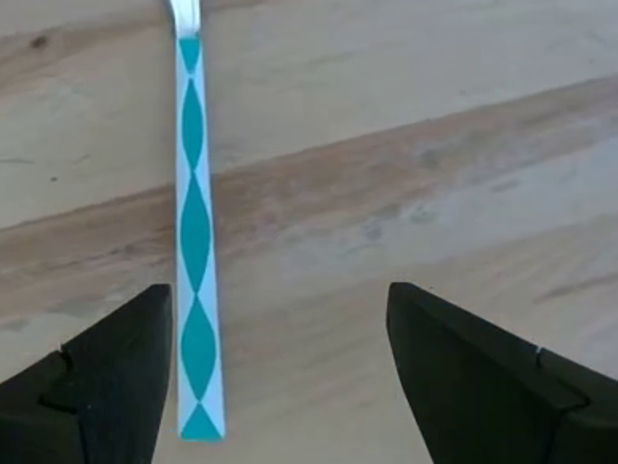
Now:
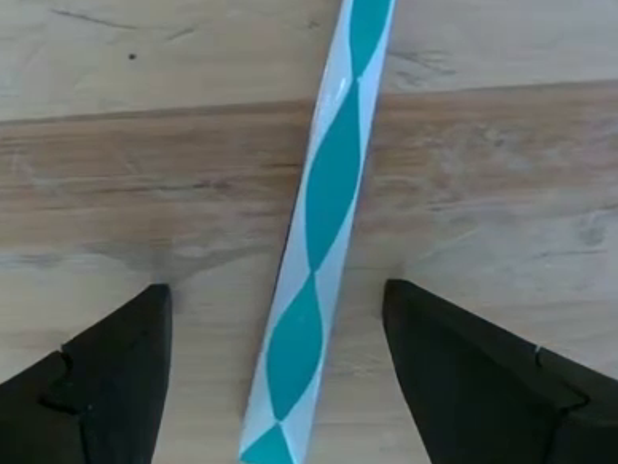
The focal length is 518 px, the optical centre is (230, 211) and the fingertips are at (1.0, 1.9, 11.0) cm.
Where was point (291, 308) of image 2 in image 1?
[189, 321]
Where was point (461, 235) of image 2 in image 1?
[293, 250]
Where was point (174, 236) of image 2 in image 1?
[102, 289]
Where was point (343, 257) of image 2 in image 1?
[214, 280]
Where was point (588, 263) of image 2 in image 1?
[378, 251]
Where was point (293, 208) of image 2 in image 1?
[175, 254]
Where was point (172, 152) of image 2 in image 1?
[90, 234]
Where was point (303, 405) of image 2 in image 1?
[213, 388]
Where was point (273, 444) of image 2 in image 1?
[200, 420]
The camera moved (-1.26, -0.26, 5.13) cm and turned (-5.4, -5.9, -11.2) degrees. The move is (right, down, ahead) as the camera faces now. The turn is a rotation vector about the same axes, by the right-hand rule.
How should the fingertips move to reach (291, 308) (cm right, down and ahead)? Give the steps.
In image 1: (189, 321)
Lens distortion: small
Corrected for the turn = (189, 321) rotated by (5.4, 5.9, 11.2) degrees = (227, 266)
Parallax in x = 227 - 291 = -64 px
Pixels from centre = 227 - 230 = -3 px
Depth = (focal length × move right - pixels from centre × move ahead) / parallax = (518 × (-1.26) - (-3) × 5.13) / (-64) = (-652.68 - (-15.39)) / (-64) = -637.29 / (-64) = 10.0 cm
Right of the camera = (x - centre x) × depth / focal length = (291 - 230) × 10.0 / 518 = 1.2 cm
Down from the camera = (y - centre y) × depth / focal length = (308 - 211) × 10.0 / 518 = 1.9 cm
Offset = (right, down, depth) - fingertips = (1.2, 1.9, 10.0) - (1.0, 1.9, 11.0) = (0.2, 0.0, -1.0) cm
Between the fingers? yes
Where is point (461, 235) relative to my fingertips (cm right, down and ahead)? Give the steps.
In image 1: (293, 250)
Lens distortion: small
Corrected for the turn = (293, 250) rotated by (5.4, 5.9, 11.2) degrees = (343, 219)
Parallax in x = 343 - 461 = -118 px
Pixels from centre = 343 - 230 = 113 px
Depth = (focal length × move right - pixels from centre × move ahead) / parallax = (518 × (-1.26) - 113 × 5.13) / (-118) = (-652.68 - 579.69) / (-118) = -1232.37 / (-118) = 10.4 cm
Right of the camera = (x - centre x) × depth / focal length = (461 - 230) × 10.4 / 518 = 4.6 cm
Down from the camera = (y - centre y) × depth / focal length = (235 - 211) × 10.4 / 518 = 0.5 cm
Offset = (right, down, depth) - fingertips = (4.6, 0.5, 10.4) - (1.0, 1.9, 11.0) = (3.6, -1.4, -0.6) cm
Between the fingers? maybe
